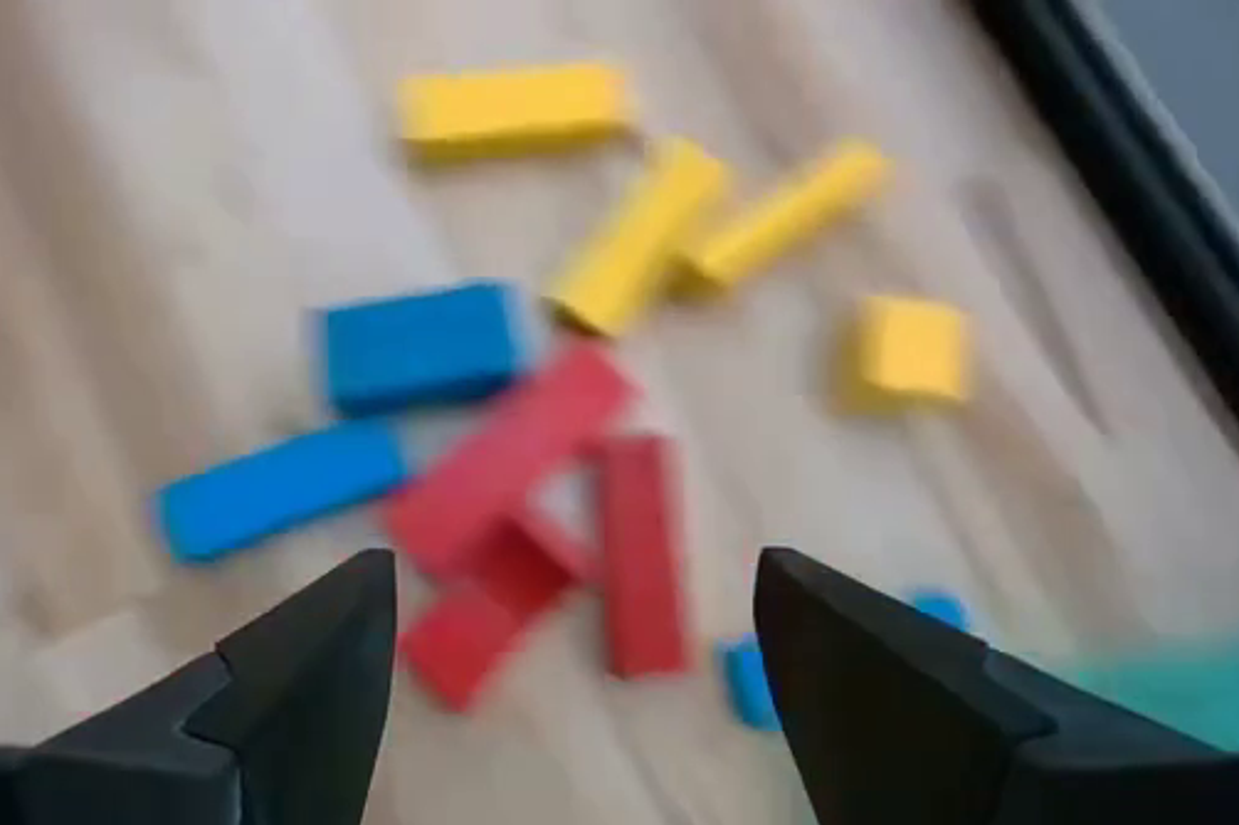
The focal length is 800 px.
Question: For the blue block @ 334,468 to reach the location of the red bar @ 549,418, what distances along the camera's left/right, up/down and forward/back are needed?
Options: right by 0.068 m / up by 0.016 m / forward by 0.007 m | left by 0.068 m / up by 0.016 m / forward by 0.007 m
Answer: right by 0.068 m / up by 0.016 m / forward by 0.007 m

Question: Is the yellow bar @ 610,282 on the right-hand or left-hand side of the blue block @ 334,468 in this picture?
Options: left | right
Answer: right

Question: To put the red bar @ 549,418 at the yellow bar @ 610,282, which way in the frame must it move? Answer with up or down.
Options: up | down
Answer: up

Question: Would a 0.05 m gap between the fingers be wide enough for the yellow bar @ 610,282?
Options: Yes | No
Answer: Yes

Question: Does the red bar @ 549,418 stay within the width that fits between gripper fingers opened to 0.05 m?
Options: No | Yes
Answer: Yes

